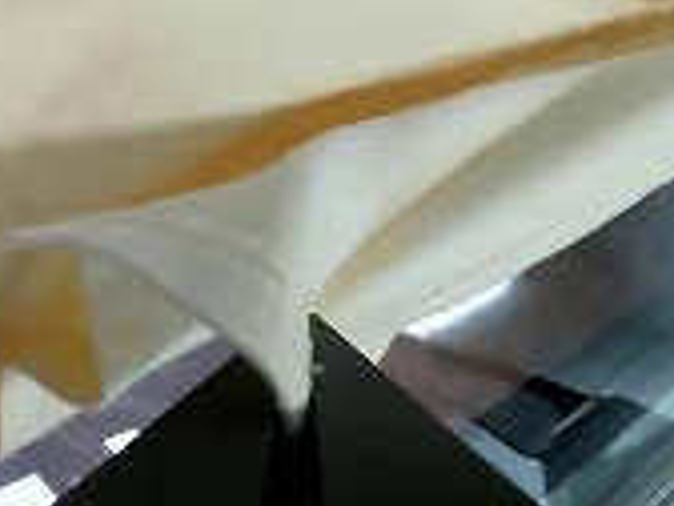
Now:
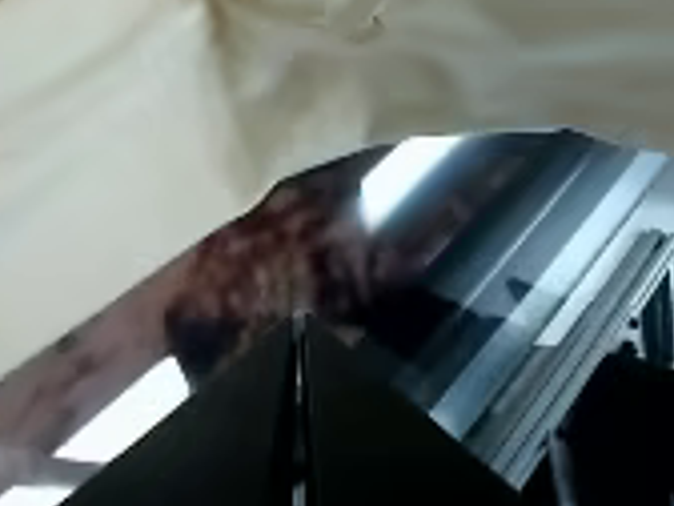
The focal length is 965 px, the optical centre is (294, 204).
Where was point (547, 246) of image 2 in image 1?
out of view
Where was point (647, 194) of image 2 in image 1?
out of view
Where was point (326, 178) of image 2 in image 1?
hidden
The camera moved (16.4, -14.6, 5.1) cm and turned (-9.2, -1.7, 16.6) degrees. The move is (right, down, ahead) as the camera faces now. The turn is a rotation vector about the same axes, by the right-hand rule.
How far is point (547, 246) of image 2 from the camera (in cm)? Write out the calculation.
In image 1: out of view, so can't triangulate
Depth by eye: about 67.1 cm
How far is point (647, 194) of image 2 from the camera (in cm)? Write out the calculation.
In image 1: out of view, so can't triangulate
Depth by eye: about 78.8 cm
